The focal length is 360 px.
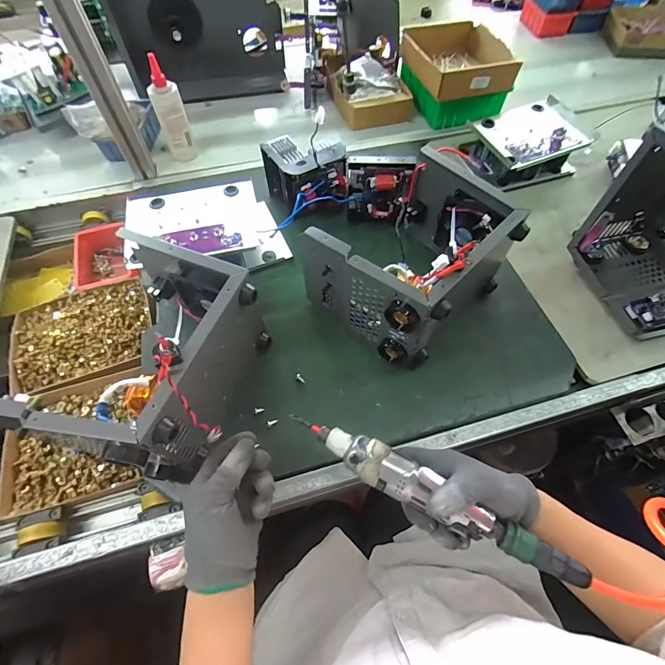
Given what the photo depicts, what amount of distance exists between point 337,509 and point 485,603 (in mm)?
294

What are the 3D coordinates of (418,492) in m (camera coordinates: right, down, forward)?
(0.081, 0.152, 0.345)

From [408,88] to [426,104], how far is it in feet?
0.209

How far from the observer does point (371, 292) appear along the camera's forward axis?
43.0 centimetres

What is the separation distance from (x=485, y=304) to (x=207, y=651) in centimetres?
52.7

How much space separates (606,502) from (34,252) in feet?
4.904

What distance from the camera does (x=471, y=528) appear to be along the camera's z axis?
33.2cm

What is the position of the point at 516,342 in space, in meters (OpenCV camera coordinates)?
(0.274, 0.015, 0.544)

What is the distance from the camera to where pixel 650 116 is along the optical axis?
0.704m

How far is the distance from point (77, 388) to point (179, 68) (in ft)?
2.470

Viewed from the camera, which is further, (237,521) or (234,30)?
(234,30)

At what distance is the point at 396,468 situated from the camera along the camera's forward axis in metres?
0.356

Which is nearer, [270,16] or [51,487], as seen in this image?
[51,487]

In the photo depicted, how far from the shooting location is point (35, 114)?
2.488 ft

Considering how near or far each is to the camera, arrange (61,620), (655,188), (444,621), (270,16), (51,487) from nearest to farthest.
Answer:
1. (444,621)
2. (51,487)
3. (655,188)
4. (61,620)
5. (270,16)

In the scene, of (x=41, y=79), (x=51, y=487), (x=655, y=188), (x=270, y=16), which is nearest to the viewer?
(x=51, y=487)

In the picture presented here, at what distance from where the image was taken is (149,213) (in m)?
0.574

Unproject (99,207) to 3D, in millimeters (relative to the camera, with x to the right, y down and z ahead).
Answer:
(-452, -242, 708)

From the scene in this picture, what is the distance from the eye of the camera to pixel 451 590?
0.373 m

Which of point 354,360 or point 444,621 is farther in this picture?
point 354,360

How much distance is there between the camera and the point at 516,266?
602 millimetres

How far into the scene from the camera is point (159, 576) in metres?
0.406

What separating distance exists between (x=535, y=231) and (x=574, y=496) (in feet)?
2.815
